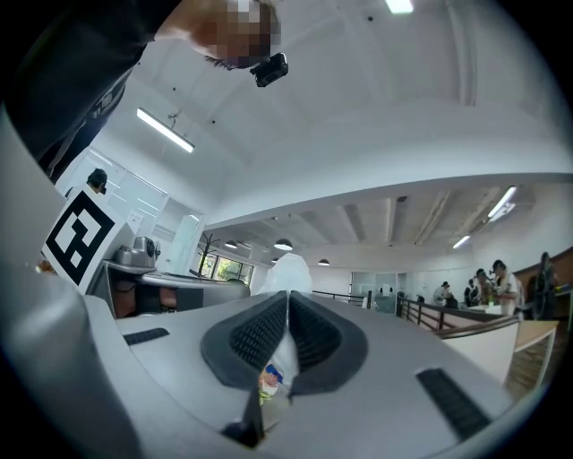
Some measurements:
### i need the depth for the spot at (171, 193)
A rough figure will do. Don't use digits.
Two hundred fifty-three centimetres.

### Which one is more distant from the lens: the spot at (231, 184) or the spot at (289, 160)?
The spot at (231, 184).

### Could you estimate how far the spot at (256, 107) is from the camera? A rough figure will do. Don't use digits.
One hundred eighty-three centimetres.

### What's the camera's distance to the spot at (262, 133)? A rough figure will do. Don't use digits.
Two hundred twenty-nine centimetres.

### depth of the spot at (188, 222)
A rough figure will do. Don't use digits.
Three hundred eight centimetres.

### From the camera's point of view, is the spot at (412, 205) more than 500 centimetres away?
No.

